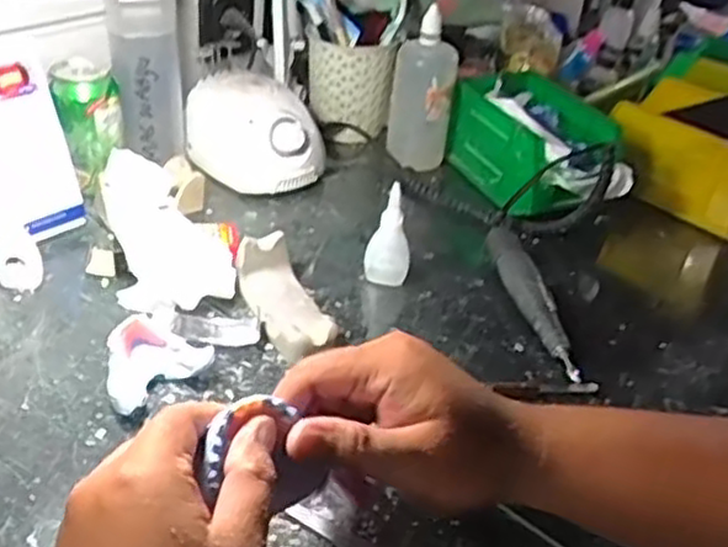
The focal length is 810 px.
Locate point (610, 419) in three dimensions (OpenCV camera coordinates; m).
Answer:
(0.135, 0.081, 0.455)

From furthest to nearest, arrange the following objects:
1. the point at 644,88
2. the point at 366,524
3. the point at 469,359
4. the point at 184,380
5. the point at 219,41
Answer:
the point at 644,88 → the point at 219,41 → the point at 469,359 → the point at 184,380 → the point at 366,524

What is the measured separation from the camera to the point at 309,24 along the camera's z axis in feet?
2.740

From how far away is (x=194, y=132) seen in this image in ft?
2.593

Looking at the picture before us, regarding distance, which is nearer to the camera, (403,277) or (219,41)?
(403,277)

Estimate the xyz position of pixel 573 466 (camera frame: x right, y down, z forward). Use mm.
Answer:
(108, 100, 426)

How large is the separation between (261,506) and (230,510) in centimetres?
1.5

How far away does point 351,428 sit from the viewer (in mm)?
387

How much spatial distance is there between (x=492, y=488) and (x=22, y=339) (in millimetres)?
359

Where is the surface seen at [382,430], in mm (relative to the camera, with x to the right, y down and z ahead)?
(9, 77, 397)

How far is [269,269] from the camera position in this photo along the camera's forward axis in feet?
2.104

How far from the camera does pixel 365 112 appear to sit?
0.876 metres

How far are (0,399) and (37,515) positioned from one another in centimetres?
10.9

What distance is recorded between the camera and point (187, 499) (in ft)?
1.062

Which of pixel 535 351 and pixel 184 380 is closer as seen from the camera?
pixel 184 380

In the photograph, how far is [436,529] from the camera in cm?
46.6

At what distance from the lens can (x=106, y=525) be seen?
11.99 inches

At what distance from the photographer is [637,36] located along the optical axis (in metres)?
1.008

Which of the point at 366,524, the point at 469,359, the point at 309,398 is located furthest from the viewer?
the point at 469,359

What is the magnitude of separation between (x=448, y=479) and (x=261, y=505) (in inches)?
4.08

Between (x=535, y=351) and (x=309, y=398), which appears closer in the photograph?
(x=309, y=398)

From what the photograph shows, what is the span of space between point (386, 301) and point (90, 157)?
0.303 meters

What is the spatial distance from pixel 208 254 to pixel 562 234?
321 millimetres
